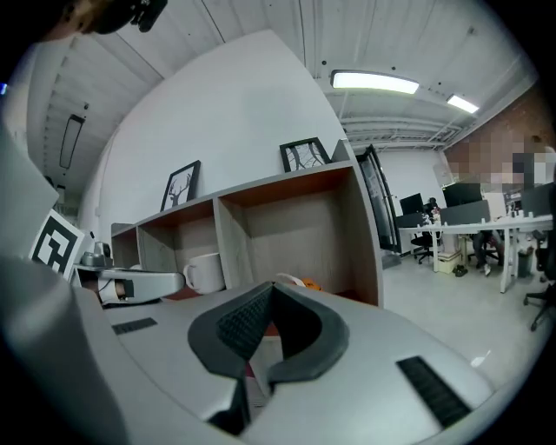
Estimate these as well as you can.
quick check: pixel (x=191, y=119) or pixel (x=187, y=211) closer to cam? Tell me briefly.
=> The nearer one is pixel (x=187, y=211).
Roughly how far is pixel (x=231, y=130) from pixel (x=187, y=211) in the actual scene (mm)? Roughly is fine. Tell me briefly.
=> Approximately 318 mm.
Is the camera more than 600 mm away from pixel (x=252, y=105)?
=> no
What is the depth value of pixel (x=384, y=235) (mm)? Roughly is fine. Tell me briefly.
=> The depth is 2279 mm.
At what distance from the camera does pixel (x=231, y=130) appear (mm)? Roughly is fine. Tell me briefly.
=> 394 mm.
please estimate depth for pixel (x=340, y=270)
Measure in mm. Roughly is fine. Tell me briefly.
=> It's about 296 mm away.
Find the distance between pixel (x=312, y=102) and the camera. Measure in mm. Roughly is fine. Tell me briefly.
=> I'd estimate 350 mm.
